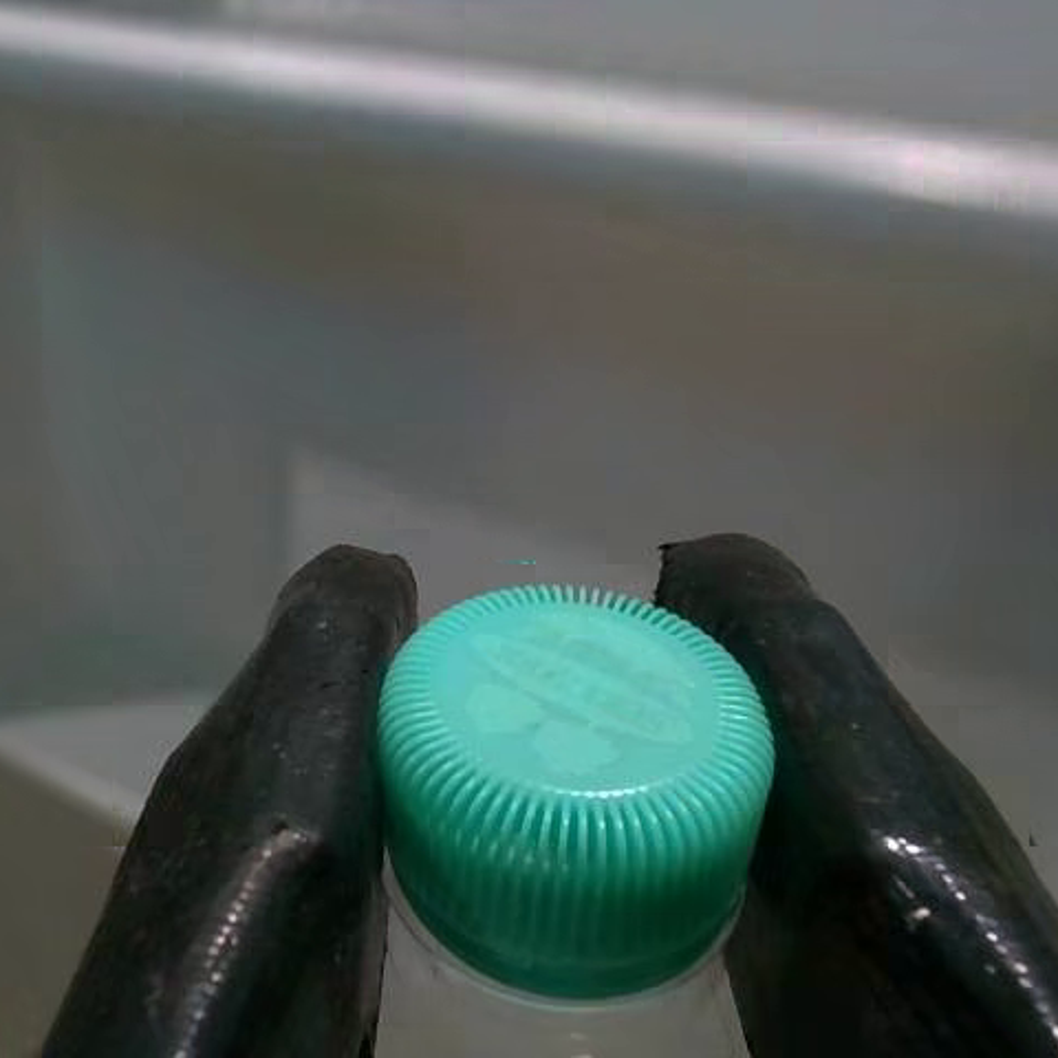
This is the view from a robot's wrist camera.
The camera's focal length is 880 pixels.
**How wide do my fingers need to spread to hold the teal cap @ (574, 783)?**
1.1 in

